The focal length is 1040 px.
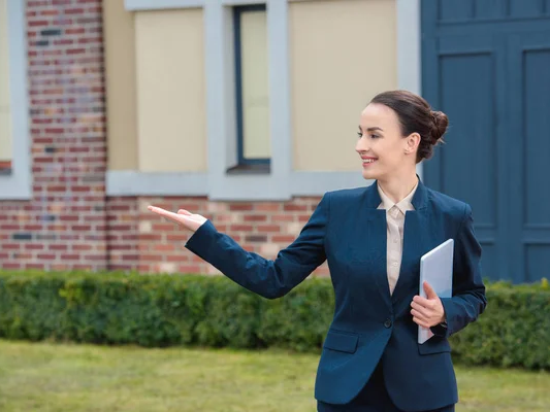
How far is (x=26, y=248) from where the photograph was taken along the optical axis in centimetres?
1042

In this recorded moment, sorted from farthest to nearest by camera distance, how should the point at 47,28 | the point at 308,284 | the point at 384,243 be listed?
the point at 47,28 > the point at 308,284 > the point at 384,243

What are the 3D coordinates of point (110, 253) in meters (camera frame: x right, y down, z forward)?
(-1.61, 0.47, 10.20)

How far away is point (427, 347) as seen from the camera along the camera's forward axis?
362cm

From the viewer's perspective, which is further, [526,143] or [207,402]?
[526,143]

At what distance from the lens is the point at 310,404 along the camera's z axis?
706 cm

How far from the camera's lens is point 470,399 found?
7082 millimetres

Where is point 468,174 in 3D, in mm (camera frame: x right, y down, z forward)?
(1668, -271, 8902)

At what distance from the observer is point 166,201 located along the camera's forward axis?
9.89 meters

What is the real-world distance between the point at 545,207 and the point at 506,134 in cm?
70

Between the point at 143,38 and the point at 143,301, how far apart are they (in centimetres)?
253

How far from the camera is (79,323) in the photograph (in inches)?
373

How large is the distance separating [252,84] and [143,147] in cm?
121

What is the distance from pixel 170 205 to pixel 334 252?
20.7 feet

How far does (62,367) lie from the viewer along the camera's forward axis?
8.51 meters

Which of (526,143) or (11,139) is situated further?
(11,139)

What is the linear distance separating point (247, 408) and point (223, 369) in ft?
4.38

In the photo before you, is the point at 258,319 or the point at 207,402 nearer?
the point at 207,402

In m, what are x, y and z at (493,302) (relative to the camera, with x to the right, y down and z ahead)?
(1.69, 0.74, 7.99)

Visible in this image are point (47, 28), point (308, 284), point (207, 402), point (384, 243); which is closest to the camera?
point (384, 243)

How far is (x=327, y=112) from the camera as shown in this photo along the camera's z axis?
9331 millimetres

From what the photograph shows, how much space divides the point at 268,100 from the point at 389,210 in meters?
6.14

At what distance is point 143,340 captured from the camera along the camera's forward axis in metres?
9.28
